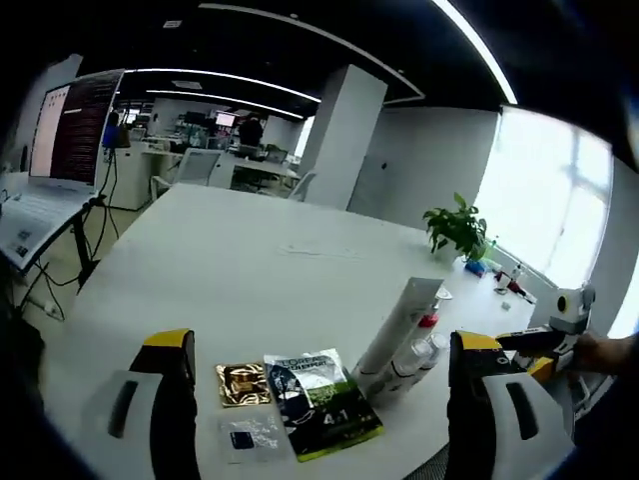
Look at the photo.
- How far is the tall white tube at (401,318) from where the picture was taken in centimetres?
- 21 cm
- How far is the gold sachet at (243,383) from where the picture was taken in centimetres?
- 21 cm
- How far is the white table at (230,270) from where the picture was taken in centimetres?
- 42 cm
